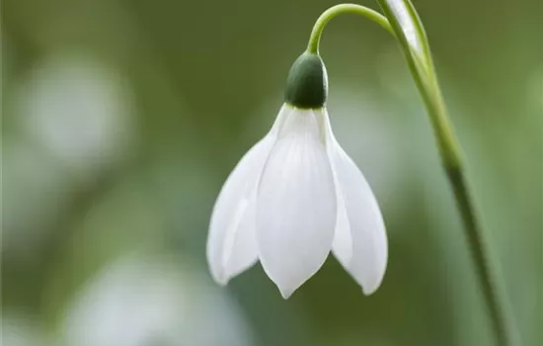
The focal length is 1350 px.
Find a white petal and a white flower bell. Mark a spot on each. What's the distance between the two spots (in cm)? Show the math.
White petal: pixel (296, 203), depth ≈ 16.9 cm
White flower bell: pixel (298, 200), depth ≈ 16.9 cm
Gap in the image plane ≈ 0.0 cm
Depth gap = 16.9 - 16.9 = 0.0 cm
Distance = √(gap in the image plane² + depth gap²) = √(0.0² + 0.0²) = 0.0 cm
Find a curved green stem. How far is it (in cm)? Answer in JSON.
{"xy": [341, 11], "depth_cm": 17.2}
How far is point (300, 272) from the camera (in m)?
0.166
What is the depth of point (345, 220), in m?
0.179
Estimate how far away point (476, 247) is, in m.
0.166
